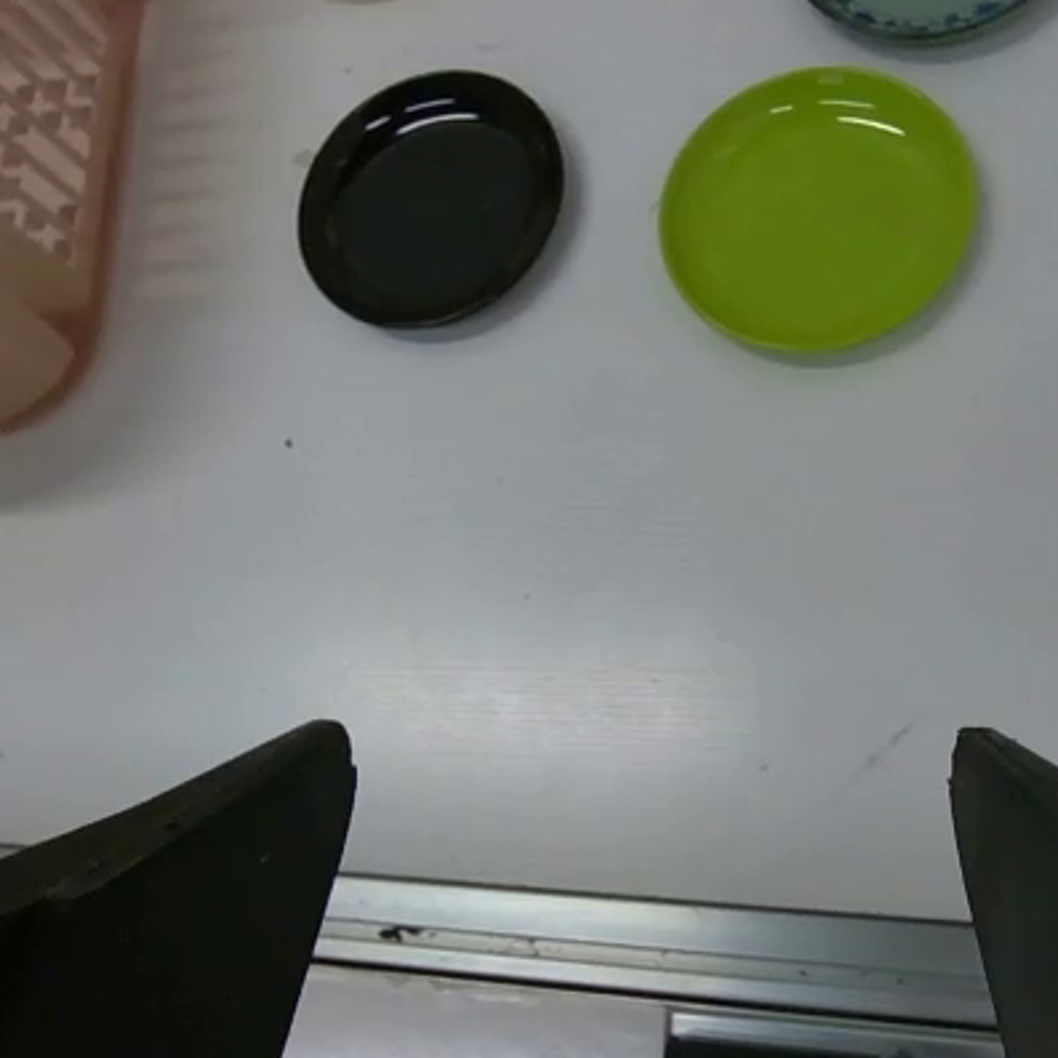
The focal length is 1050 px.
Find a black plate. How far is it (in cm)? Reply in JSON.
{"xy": [435, 187], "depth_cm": 55.6}
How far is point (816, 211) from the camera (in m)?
0.509
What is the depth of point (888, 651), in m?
0.467
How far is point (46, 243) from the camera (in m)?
0.547
